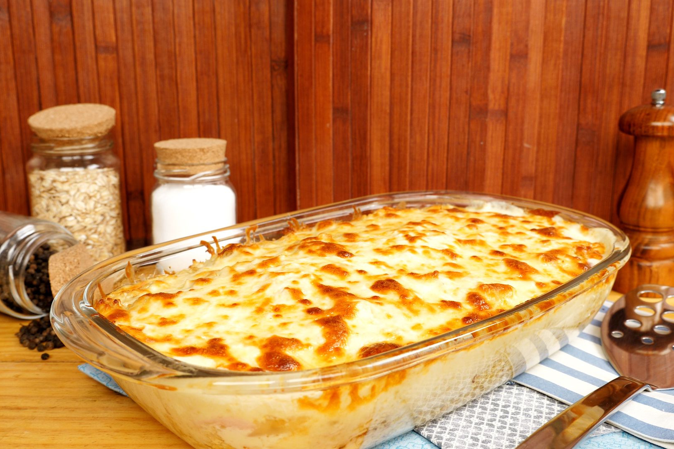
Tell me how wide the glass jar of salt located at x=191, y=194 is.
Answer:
7.1cm.
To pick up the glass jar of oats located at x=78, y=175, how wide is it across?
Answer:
8.2cm.
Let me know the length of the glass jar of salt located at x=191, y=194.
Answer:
11.4cm.
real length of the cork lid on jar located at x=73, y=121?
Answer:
7.6cm.
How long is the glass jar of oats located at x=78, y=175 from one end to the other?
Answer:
13.9cm.
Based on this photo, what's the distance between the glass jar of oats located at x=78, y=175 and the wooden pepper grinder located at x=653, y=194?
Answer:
49.5cm.
